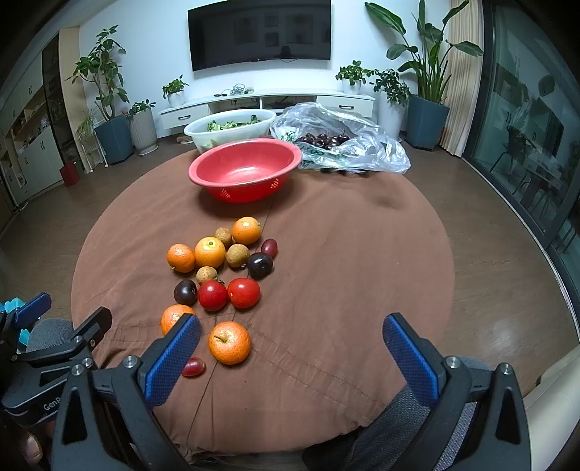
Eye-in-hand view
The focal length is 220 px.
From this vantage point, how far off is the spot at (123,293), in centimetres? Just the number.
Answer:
23.0
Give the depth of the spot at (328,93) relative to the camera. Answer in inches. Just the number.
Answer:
61.3
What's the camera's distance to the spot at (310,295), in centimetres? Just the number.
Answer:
23.6
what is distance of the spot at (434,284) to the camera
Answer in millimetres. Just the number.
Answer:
238
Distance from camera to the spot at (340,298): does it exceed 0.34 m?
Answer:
no
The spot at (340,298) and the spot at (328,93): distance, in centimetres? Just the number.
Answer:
196.9
